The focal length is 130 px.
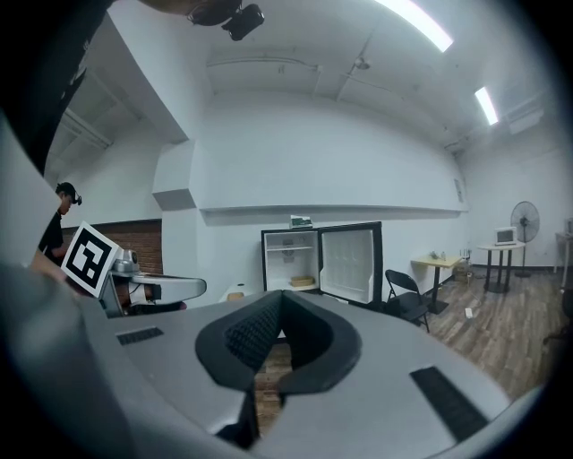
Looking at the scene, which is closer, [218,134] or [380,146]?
[218,134]

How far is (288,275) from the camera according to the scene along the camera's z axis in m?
1.119

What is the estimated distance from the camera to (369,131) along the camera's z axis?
1459mm

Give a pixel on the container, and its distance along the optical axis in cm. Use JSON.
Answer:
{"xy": [302, 281], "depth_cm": 96.5}

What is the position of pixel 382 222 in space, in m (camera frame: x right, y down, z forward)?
(1.192, -0.047, 1.464)

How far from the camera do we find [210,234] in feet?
4.119

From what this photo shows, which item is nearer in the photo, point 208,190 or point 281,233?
point 281,233

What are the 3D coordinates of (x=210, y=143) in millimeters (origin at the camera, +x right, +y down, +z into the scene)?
(-777, -853, 1164)

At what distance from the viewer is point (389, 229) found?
1.471 m

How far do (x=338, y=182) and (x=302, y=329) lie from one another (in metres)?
1.435

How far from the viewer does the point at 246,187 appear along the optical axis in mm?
1178

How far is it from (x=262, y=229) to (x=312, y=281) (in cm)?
67.4

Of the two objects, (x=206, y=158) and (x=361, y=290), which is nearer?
(x=361, y=290)

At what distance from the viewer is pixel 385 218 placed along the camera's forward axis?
1474 mm

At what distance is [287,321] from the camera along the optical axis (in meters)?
0.095

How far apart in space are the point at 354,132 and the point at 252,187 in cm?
146.8

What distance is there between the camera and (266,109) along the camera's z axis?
4.213ft

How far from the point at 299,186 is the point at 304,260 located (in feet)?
2.215
